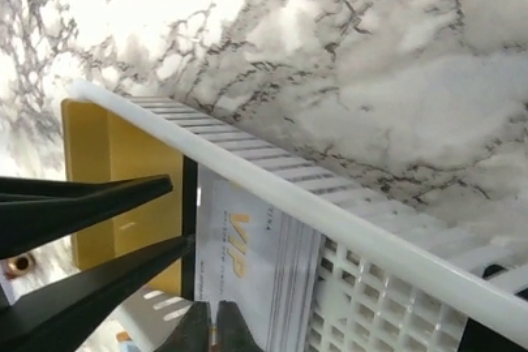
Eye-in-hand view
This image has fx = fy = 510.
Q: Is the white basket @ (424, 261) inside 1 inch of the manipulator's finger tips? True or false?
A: False
